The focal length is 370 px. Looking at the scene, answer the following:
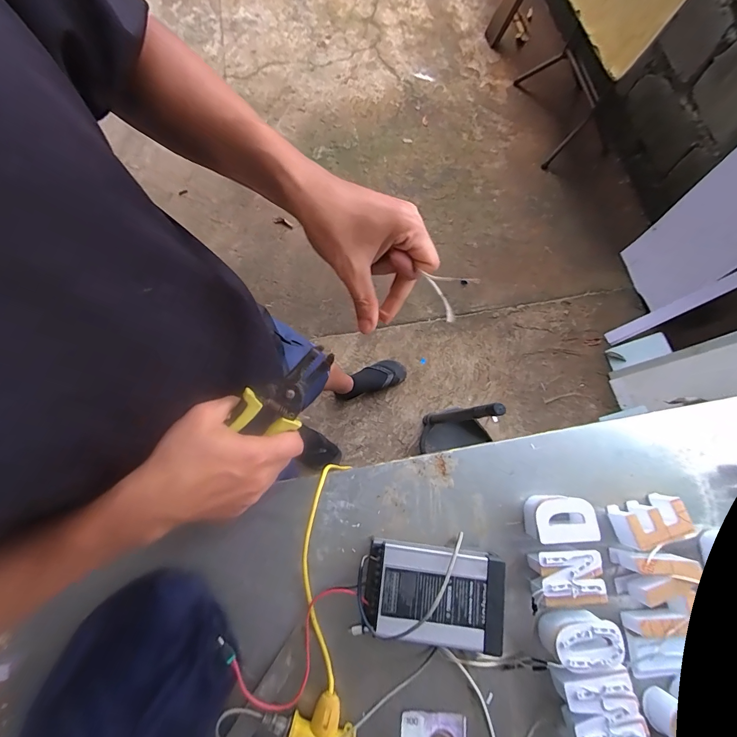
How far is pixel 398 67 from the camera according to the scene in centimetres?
184.6

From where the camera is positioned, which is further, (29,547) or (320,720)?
(320,720)

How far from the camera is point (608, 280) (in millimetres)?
1511

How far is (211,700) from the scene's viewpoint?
0.46 m

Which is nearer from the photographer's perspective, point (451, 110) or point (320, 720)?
point (320, 720)

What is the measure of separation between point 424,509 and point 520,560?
0.515ft

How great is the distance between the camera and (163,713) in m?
0.45

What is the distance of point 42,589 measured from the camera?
10.76 inches

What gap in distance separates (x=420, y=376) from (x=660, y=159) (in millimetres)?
1328

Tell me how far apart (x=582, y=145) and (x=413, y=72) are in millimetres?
893

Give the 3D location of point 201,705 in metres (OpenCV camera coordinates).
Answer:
(-0.207, 0.417, 0.453)

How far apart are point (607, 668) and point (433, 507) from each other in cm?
28.0

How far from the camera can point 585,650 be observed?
0.47m

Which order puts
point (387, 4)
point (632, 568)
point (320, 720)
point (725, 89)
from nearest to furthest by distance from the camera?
point (320, 720), point (632, 568), point (725, 89), point (387, 4)

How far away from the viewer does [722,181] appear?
49.34 inches

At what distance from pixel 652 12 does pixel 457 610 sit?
1.73 meters

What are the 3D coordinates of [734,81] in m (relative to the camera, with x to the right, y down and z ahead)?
(1.176, -0.923, 1.177)

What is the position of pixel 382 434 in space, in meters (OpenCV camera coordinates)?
(0.052, 0.238, 1.326)

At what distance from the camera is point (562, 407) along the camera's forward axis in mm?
1370

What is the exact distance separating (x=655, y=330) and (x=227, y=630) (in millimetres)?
1615

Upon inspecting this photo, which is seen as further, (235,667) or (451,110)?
(451,110)

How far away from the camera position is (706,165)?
52.07 inches

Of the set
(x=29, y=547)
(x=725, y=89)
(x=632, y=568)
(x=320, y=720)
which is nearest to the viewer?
(x=29, y=547)
